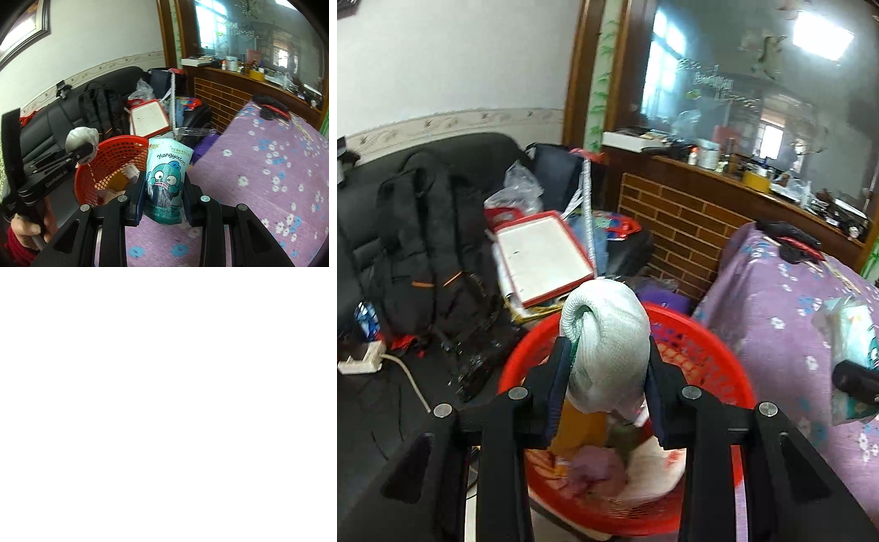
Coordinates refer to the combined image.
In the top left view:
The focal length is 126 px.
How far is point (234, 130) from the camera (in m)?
0.336
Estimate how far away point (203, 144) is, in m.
0.981
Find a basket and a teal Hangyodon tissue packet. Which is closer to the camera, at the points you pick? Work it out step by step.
Basket: pixel (115, 152), depth ≈ 32.3 cm
Teal Hangyodon tissue packet: pixel (166, 177), depth ≈ 9.4 cm
Compare the depths: 9.4 < 32.3
Closer to the camera: teal Hangyodon tissue packet
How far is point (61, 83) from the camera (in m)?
0.721
